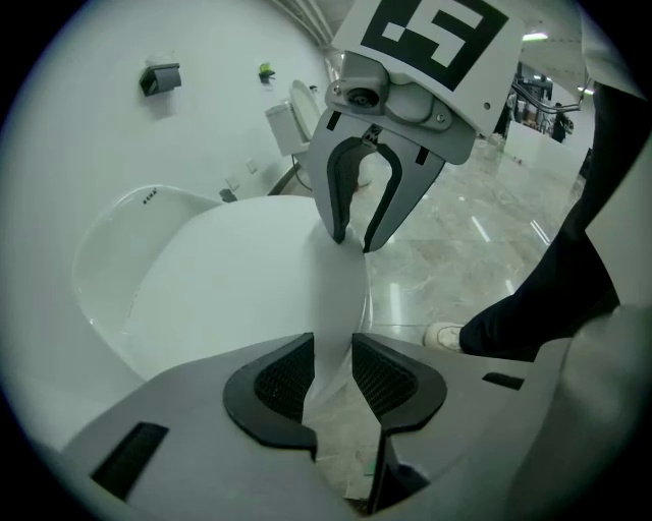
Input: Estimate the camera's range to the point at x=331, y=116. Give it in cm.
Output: 9.1
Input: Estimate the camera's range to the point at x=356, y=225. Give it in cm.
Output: 86.0
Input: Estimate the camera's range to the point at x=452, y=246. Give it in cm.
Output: 63.5
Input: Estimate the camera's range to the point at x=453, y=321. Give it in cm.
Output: 45.1
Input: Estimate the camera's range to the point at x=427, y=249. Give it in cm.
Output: 65.8
